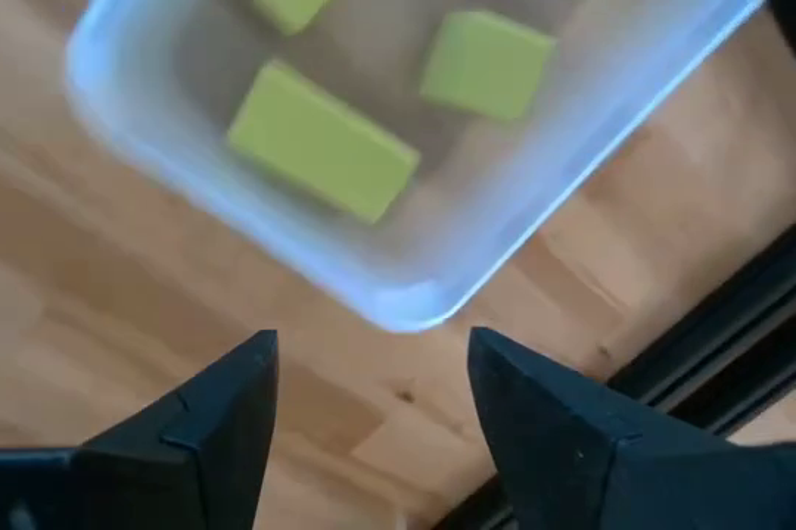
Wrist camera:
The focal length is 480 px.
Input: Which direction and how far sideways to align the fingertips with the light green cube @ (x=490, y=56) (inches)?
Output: right: 2.0 in
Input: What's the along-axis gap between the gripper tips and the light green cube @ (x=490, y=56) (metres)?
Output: 0.108 m
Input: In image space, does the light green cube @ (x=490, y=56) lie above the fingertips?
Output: yes
